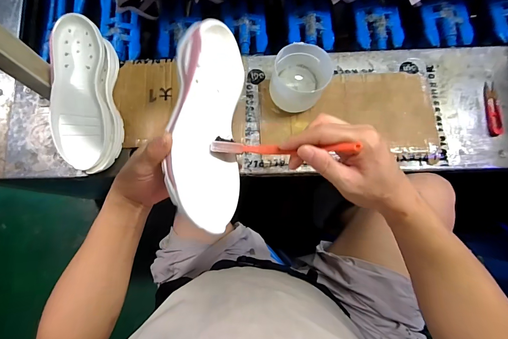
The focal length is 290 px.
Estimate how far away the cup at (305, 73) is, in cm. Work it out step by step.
Opposite edges: (300, 42), (300, 112)
Real span ≈ 12.3 cm
Span in pixels = 112 − 42 = 70 px
Distance = focal length × real span / span in pixels = 290 × 12.3 / 70 = 51.0 cm
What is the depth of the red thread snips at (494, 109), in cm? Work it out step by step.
Opposite edges: (487, 82), (495, 136)
Real span ≈ 10.0 cm
Span in pixels = √((495 − 487)² + (136 − 82)²) = 55 px
Distance = focal length × real span / span in pixels = 290 × 10.0 / 55 = 52.7 cm
